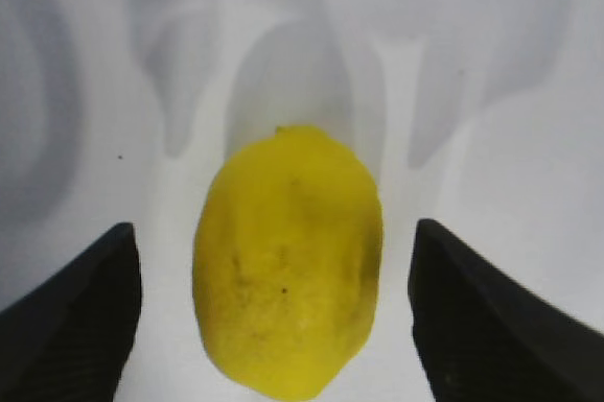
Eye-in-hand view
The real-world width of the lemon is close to 0.043 m.
